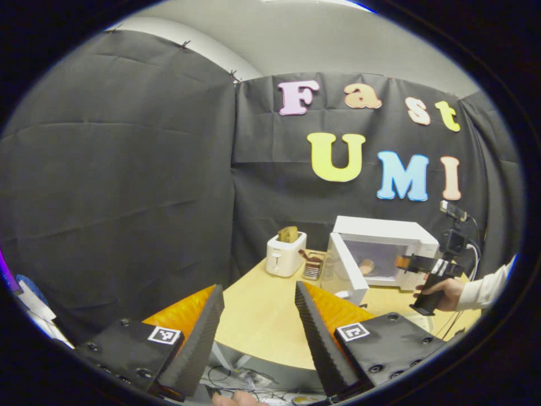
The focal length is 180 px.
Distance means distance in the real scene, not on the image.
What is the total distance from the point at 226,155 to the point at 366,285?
1083mm

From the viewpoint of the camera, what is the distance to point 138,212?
0.59 meters

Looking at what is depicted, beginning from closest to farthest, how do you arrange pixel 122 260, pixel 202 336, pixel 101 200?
pixel 202 336 < pixel 101 200 < pixel 122 260

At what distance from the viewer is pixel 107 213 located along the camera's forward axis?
454 millimetres

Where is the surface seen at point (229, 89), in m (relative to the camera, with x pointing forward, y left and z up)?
(1.080, 0.284, 0.979)

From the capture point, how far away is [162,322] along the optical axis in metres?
0.07

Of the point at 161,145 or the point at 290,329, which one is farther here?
the point at 161,145

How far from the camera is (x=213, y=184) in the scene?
100.8cm

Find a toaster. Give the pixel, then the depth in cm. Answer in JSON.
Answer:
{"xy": [285, 254], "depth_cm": 69.9}

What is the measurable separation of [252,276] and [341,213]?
0.67 m

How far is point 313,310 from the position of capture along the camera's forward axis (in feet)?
0.30

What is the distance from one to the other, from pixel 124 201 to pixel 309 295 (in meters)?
0.72

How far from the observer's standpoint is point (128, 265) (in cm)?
51.7

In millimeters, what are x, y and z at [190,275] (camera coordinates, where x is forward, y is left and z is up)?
(819, 421, -442)

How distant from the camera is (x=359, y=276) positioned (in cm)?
32.8

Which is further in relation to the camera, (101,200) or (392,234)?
(392,234)

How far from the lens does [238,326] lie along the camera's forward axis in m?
0.40

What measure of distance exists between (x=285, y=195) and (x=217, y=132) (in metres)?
0.63
